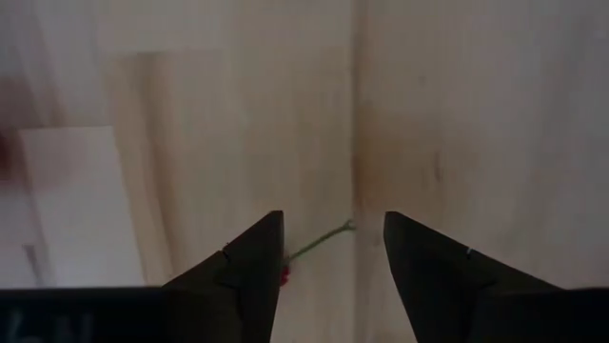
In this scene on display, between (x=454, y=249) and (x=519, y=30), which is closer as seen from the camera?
(x=454, y=249)

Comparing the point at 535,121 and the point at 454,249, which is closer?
the point at 454,249

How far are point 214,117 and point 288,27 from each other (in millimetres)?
43

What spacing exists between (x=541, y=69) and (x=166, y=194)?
0.15 m

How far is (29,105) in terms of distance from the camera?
0.400ft

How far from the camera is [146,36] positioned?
0.371 feet

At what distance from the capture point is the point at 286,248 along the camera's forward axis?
0.13 metres

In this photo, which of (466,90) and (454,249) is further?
(466,90)

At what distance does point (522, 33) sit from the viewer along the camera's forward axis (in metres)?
0.11

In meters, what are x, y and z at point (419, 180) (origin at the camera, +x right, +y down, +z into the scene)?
(0.044, 0.002, 0.121)

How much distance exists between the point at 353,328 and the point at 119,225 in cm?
11.3

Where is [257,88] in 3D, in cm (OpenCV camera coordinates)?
(-1.8, -3.2, 11.5)

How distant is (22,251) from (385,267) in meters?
0.16

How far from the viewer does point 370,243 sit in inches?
5.04

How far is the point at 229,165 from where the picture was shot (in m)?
0.12

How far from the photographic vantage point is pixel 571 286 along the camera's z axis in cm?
12.8

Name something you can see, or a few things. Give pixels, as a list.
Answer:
- small red cherry (284, 276)

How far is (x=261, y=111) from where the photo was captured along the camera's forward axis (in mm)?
118
